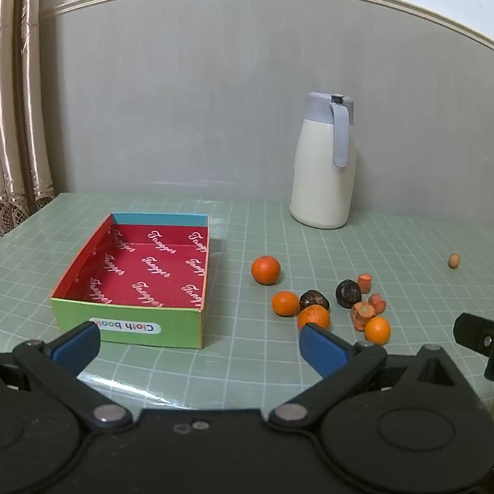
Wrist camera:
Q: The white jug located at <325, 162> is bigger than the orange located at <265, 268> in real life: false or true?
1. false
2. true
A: 2. true
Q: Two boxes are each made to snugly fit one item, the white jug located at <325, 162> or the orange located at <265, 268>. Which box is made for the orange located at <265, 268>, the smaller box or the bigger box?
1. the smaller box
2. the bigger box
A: 1. the smaller box
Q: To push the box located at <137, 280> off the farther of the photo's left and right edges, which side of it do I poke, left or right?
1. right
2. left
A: 2. left
